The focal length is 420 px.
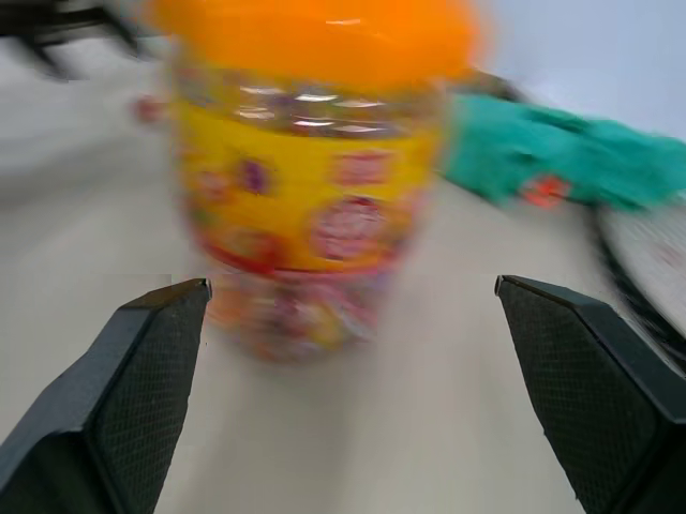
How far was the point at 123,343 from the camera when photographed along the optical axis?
6.6 cm

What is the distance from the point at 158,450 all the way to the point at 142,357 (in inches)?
0.71

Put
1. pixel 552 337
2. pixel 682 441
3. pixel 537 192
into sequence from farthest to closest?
1. pixel 537 192
2. pixel 552 337
3. pixel 682 441

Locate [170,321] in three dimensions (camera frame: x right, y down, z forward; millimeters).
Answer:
(-31, 12, 79)

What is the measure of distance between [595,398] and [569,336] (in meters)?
0.011

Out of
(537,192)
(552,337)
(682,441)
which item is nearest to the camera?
(682,441)

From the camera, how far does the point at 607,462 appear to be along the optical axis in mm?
64

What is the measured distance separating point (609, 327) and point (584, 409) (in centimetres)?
1.4

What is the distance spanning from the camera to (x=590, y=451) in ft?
0.221

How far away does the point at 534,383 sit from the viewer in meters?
0.085

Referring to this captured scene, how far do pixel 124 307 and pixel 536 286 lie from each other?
0.082 meters

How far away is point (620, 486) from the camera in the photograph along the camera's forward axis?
6.2 cm

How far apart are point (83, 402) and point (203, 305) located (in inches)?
1.71

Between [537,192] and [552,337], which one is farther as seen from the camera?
[537,192]

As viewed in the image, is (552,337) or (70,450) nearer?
(70,450)

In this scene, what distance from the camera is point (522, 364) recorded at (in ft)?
0.301

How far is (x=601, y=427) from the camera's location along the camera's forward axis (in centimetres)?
6.5

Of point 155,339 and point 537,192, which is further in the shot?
point 537,192

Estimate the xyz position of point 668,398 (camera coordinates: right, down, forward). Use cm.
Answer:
(4.5, 2.0, 5.7)

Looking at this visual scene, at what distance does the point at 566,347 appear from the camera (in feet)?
0.244

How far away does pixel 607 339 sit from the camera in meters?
0.066

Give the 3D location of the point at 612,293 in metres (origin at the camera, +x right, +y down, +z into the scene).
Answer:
(0.221, 0.031, 0.334)

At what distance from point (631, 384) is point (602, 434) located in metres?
0.010
